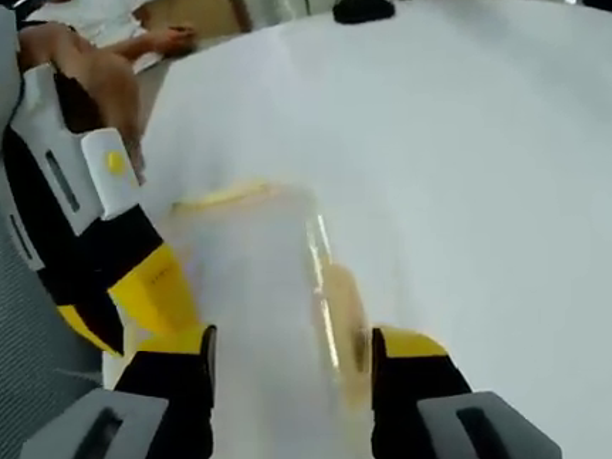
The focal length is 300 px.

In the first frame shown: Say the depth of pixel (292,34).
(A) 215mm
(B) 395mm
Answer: B
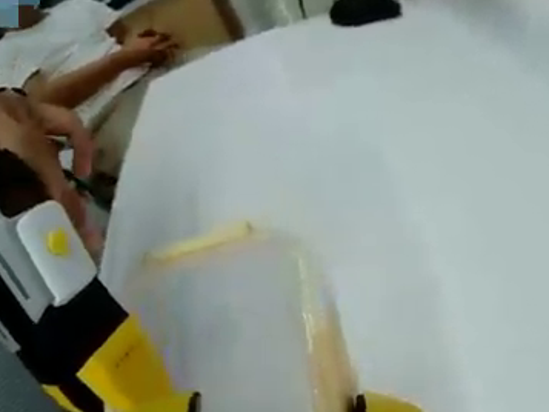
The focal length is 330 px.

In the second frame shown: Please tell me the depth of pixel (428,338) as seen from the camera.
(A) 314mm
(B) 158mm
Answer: B
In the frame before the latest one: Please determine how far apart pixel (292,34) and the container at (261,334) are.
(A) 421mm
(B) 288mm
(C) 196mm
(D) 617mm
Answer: A
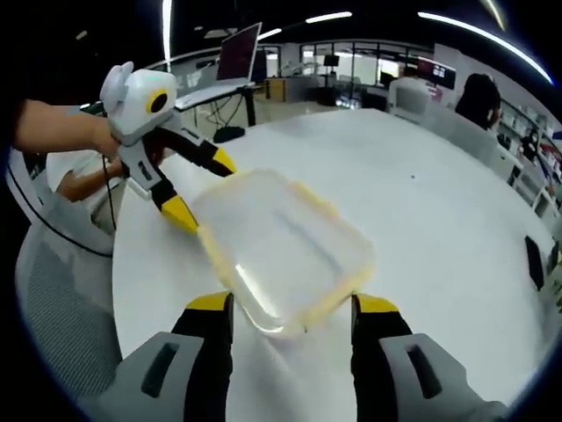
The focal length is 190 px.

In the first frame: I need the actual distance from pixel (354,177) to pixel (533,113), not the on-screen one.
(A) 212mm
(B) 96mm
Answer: A
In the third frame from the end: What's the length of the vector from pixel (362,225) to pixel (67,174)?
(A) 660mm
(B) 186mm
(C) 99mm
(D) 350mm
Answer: B
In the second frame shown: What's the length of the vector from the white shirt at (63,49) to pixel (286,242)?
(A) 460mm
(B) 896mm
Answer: B
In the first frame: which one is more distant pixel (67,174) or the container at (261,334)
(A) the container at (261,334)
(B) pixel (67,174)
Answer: A
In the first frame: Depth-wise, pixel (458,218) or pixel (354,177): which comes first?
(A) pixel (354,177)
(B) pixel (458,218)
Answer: B
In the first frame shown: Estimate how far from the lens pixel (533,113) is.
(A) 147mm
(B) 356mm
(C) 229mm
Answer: C
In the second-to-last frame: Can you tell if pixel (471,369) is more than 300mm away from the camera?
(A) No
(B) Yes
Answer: A
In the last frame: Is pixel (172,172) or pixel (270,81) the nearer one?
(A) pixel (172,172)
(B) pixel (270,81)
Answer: A
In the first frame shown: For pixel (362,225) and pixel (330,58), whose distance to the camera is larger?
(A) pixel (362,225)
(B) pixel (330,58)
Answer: B
